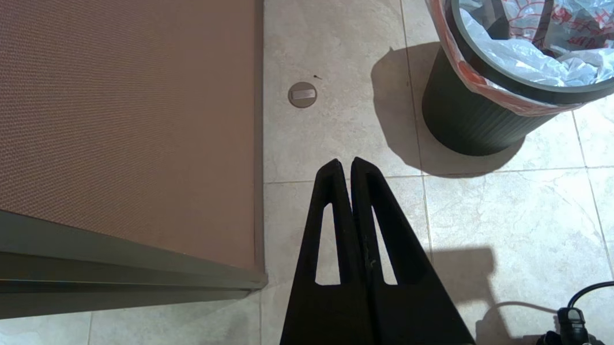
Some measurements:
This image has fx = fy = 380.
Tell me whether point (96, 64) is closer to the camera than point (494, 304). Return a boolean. true
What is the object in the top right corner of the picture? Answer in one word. Bin
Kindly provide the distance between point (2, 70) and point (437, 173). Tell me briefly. Just about 654 millimetres.
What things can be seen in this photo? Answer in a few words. Gripper, lined bin, brown panel, round floor disc, black cable, tiled floor
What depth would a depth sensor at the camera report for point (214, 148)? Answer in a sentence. It's 451 millimetres away.
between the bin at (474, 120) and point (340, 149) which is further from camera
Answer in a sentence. Point (340, 149) is farther.
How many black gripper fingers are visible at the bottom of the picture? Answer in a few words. Two gripper fingers
